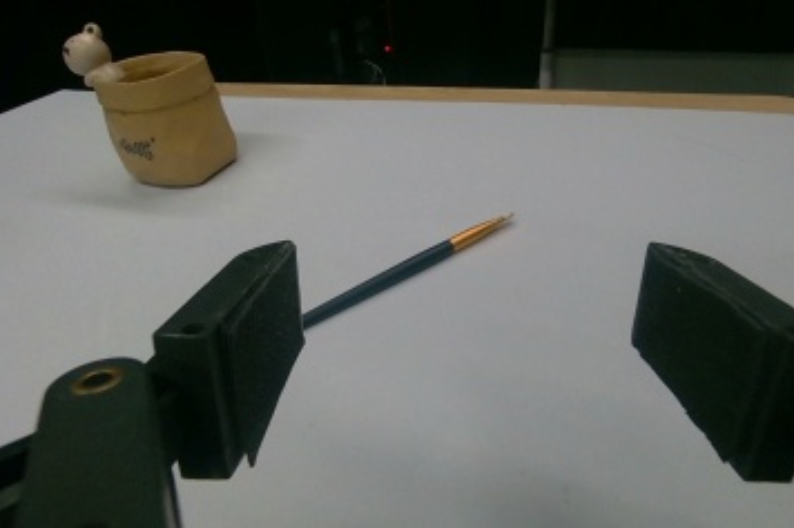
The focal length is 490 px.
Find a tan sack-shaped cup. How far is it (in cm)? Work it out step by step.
Location: (172, 137)
Endpoints: (113, 139), (220, 100)
Apparent span = √((220 - 113)² + (139 - 100)²) = 114 px
Actual span ≈ 7.7 cm
Distance from the camera = focal length · actual span / apparent span = 490 · 7.7 / 114 = 33.1 cm
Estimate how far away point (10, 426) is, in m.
0.19
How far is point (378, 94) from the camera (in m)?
0.53
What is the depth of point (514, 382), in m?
0.18
